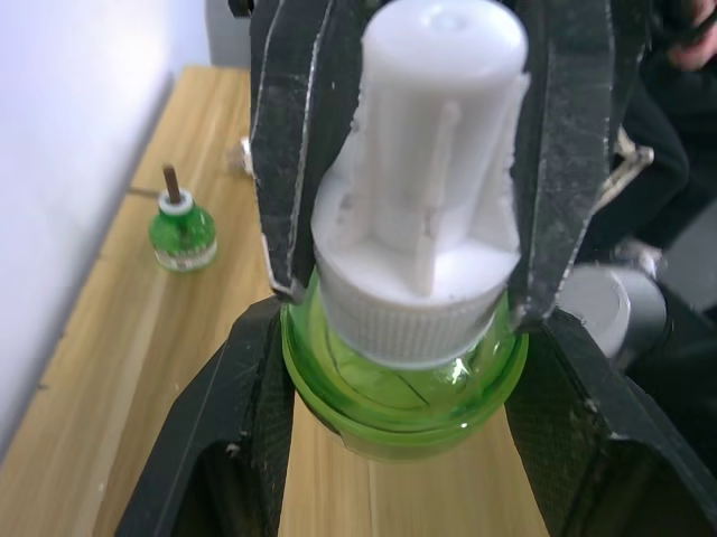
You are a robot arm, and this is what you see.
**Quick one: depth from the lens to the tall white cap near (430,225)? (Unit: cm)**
5.3 cm

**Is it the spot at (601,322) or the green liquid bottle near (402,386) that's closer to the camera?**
the green liquid bottle near (402,386)

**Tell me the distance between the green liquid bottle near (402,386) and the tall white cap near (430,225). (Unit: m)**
0.026 m

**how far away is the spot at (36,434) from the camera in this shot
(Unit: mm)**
228 mm

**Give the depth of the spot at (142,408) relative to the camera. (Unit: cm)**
24.2 cm

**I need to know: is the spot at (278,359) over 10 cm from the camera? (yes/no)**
no

